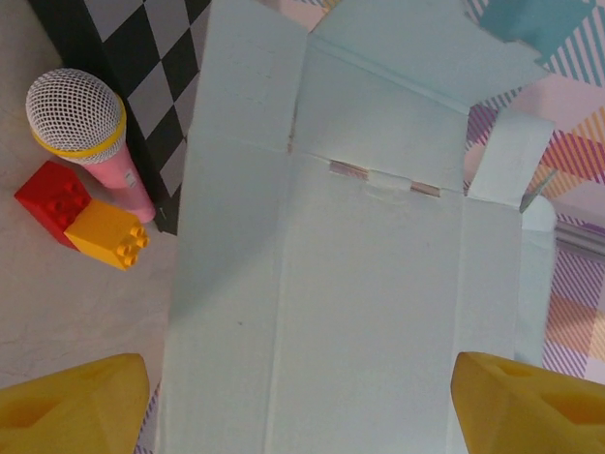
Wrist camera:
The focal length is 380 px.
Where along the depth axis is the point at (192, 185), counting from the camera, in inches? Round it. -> 4 in.
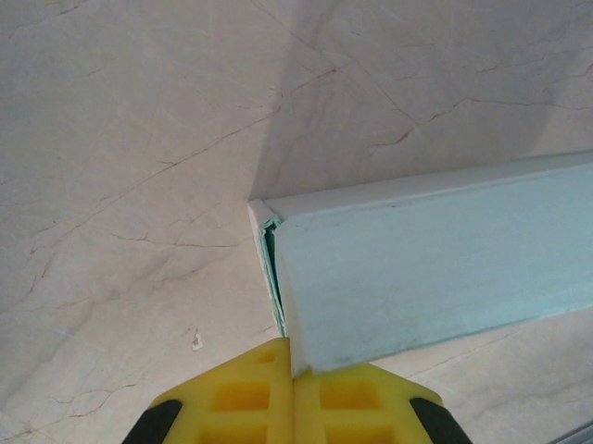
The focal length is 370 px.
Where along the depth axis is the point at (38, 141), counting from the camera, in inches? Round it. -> 6 in.
